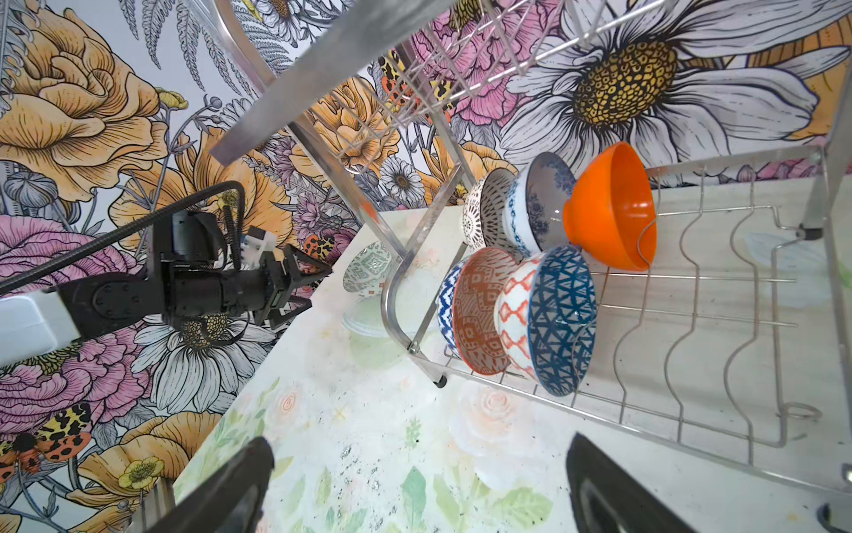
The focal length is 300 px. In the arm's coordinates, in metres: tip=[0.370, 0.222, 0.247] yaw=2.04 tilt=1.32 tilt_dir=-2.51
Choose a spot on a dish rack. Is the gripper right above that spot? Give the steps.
Dish rack: pixel (634, 395)
Spot straight below the gripper: below the image
Gap right in the image ~ 0.094 m
Gap up in the image ~ 0.096 m
Image right, in the arm's axes = (cos(yaw), sin(yaw)) = (cos(2.04), sin(2.04)) = (-0.452, 0.892)
Image up, in the arm's axes = (-sin(yaw), cos(yaw)) = (-0.892, -0.452)
Move = gap right * image right + gap up * image up = 0.094 * (-0.452, 0.892) + 0.096 * (-0.892, -0.452) = (-0.128, 0.040) m
Target = tip + move = (0.370, 0.222) + (-0.128, 0.040) = (0.242, 0.262) m
Distance to move = sqrt((-0.128)**2 + 0.040**2) = 0.134 m
Lined up (within 0.02 m)? 0.134 >= 0.02, so no
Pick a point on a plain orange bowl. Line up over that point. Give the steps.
Plain orange bowl: pixel (608, 215)
Spot straight below the gripper: below the image
Gap right in the image ~ 0.122 m
Gap up in the image ~ 0.179 m
Image right, in the arm's axes = (cos(yaw), sin(yaw)) = (cos(2.04), sin(2.04)) = (-0.452, 0.892)
Image up, in the arm's axes = (-sin(yaw), cos(yaw)) = (-0.892, -0.452)
Move = gap right * image right + gap up * image up = 0.122 * (-0.452, 0.892) + 0.179 * (-0.892, -0.452) = (-0.215, 0.028) m
Target = tip + move = (0.370, 0.222) + (-0.215, 0.028) = (0.155, 0.250) m
Distance to move = sqrt((-0.215)**2 + 0.028**2) = 0.217 m
Lined up to begin with (within 0.02 m)? 0.217 >= 0.02, so no
